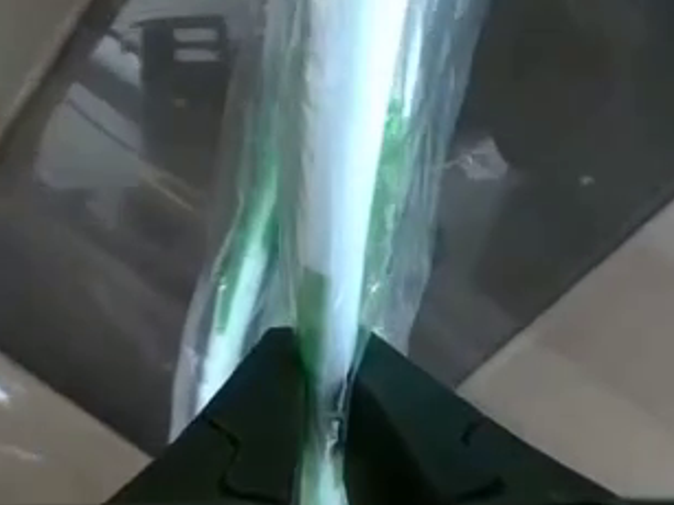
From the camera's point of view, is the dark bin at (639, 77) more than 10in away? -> No.
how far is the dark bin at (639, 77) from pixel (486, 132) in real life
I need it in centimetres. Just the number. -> 3.1
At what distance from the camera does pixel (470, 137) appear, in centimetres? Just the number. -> 15.3
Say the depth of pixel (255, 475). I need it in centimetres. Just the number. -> 6.2
